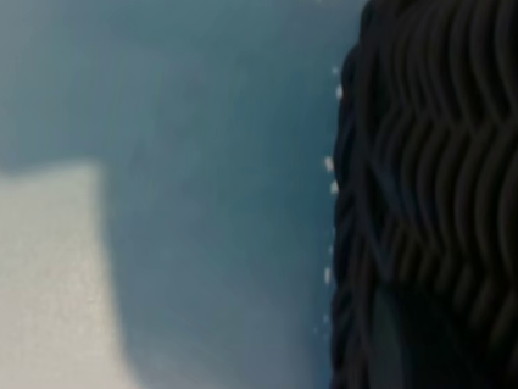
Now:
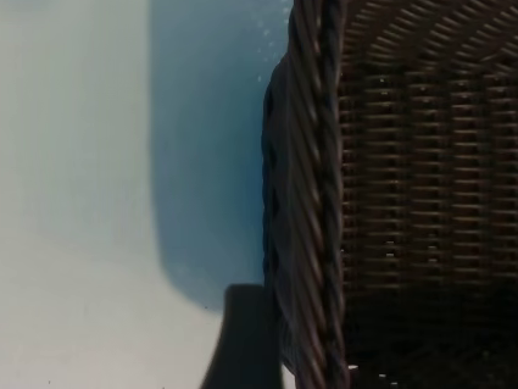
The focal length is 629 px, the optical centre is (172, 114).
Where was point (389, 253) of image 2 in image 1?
out of view
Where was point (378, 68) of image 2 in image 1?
out of view
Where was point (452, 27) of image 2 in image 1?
out of view
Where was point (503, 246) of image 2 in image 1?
out of view
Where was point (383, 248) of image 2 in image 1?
out of view
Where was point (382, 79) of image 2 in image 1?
out of view
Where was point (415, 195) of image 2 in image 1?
out of view
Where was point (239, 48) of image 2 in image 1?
out of view
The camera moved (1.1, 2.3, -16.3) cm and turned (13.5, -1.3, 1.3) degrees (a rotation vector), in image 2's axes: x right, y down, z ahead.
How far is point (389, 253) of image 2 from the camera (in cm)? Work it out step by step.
In image 1: out of view, so can't triangulate
Depth by eye ≈ 32.2 cm
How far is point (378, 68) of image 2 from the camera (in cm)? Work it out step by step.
In image 1: out of view, so can't triangulate
Depth by eye ≈ 31.9 cm
